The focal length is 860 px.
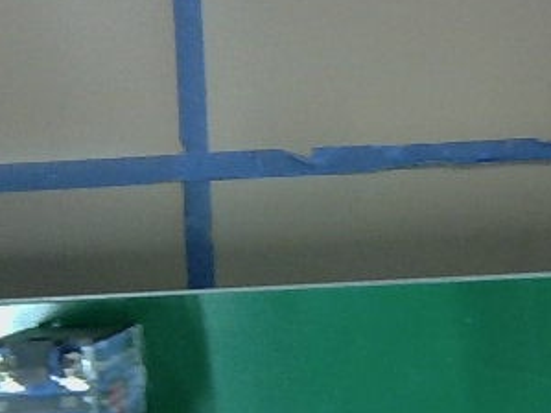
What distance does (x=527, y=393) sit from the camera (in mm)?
220

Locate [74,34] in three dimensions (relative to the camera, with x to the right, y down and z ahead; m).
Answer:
(-0.070, -0.060, 0.324)

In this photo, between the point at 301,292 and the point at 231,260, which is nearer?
the point at 301,292

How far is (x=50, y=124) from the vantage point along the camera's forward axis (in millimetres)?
324

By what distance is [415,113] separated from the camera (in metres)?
0.30

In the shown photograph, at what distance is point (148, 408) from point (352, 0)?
0.521ft

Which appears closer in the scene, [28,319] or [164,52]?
[28,319]

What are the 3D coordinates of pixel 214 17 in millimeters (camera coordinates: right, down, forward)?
(-21, -66, 316)

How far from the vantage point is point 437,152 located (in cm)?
30.1

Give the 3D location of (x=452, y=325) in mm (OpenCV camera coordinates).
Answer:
(47, 32, 226)

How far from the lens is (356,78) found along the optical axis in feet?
1.01

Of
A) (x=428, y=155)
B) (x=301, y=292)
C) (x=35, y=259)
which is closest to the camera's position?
(x=301, y=292)

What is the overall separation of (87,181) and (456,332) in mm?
155

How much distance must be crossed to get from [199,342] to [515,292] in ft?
0.28

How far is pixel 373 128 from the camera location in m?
0.30

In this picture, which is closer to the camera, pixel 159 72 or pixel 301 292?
pixel 301 292

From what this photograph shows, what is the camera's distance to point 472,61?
0.30 metres

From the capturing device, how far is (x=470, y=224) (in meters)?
0.30

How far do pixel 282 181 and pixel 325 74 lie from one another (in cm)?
4.0

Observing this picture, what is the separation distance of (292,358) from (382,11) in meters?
0.14

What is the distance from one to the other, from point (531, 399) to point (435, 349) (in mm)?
29

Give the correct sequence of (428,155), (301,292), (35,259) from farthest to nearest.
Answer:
(35,259), (428,155), (301,292)

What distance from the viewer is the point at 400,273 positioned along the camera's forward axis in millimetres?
300
